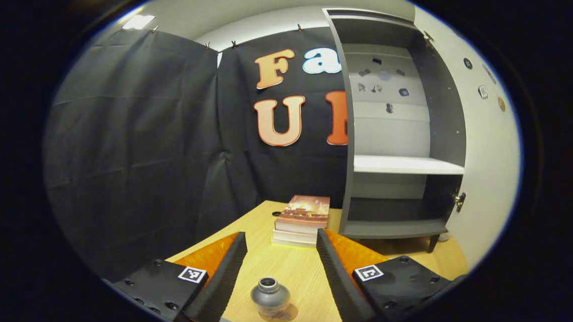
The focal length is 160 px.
Question: whats closer to the camera the surface at (206, 269) or the surface at (223, 196)
A) the surface at (206, 269)
B) the surface at (223, 196)
Answer: A

Question: Taking 85in as the threshold, is the surface at (231, 163) beyond it from the camera?
A) Yes
B) No
Answer: B

Question: How far is the surface at (204, 119) from where the picture was taken?
A) 66in
B) 17in
C) 33in
Answer: C

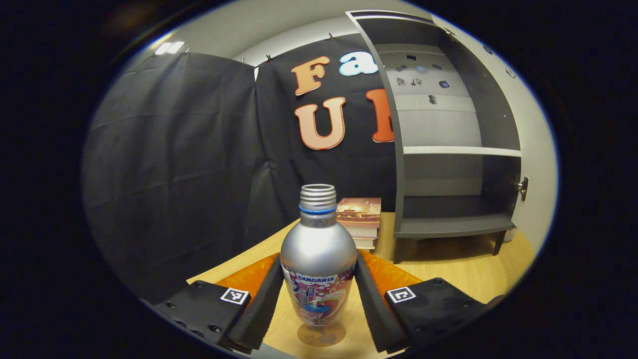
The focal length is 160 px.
Question: whats closer to the camera the surface at (451, 224) or the surface at (357, 65)
A) the surface at (451, 224)
B) the surface at (357, 65)
Answer: A

Question: Taking 5.6in as the threshold, is the surface at (412, 280) beyond it from the camera?
A) No
B) Yes
Answer: A

Question: How far is the surface at (218, 130) from where the picture was taken?
A) 28in
B) 15in
C) 51in
D) 8in
Answer: A

